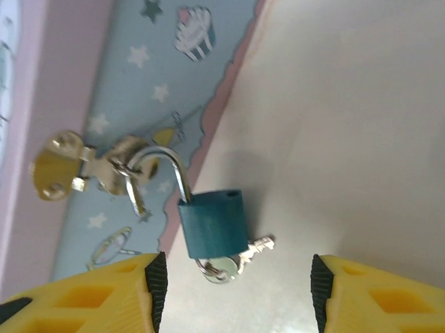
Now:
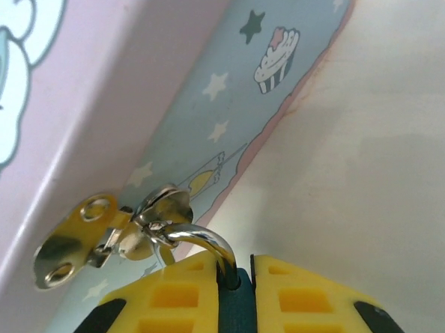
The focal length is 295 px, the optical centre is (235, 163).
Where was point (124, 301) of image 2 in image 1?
on the gripper
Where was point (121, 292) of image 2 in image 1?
on the gripper
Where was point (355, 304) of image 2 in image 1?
on the gripper
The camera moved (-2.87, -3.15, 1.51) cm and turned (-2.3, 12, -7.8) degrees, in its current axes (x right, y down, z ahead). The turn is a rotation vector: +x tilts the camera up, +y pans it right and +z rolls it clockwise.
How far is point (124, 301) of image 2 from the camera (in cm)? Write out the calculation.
Same point in image 1: it moves with the camera, so can't triangulate
Estimated depth ≈ 6.3 cm
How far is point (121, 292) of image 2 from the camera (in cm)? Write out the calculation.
Same point in image 1: it moves with the camera, so can't triangulate
Estimated depth ≈ 6.7 cm
